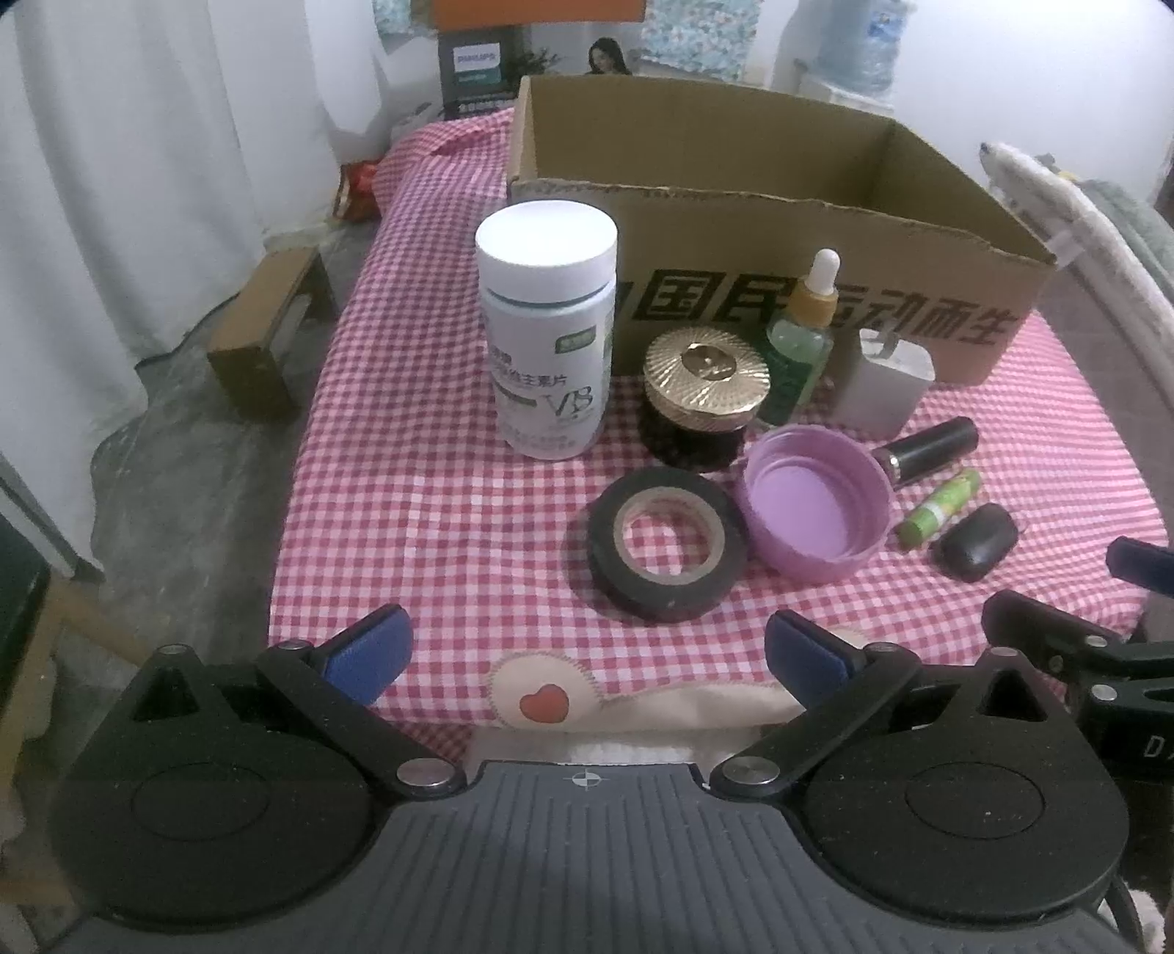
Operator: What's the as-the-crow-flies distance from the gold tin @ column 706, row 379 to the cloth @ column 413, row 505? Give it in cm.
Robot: 14.2 cm
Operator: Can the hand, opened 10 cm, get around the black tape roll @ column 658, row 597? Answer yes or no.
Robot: yes
